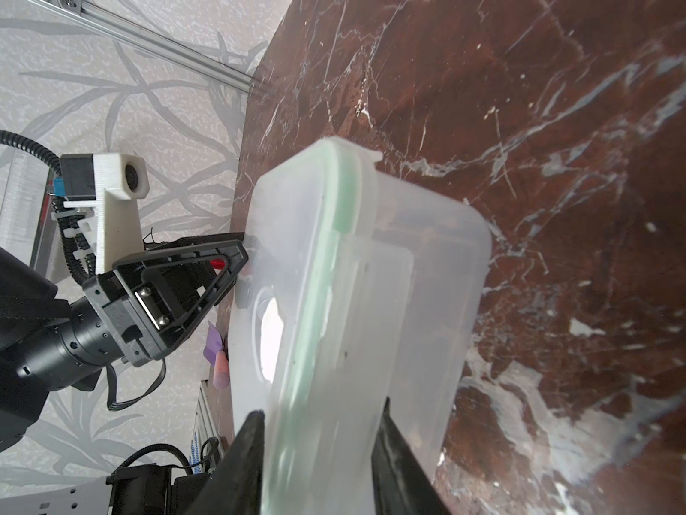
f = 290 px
Seen from the camera, the spot at (x=317, y=51) lies at a depth of 354 millimetres.
In camera coordinates, the spot at (x=237, y=99) has a depth of 744 millimetres.
Weighing the spot at (x=624, y=42) against the spot at (x=64, y=142) for camera distance, the nearer is the spot at (x=624, y=42).
The spot at (x=392, y=77) lies at roughly 223 millimetres from the camera.
Measured point to point, the spot at (x=624, y=42) and the spot at (x=237, y=99) are 801 millimetres apart.
The distance from the camera to the spot at (x=588, y=88) is 121 millimetres.
Measured from the camera, the spot at (x=639, y=300) is 102 millimetres away.
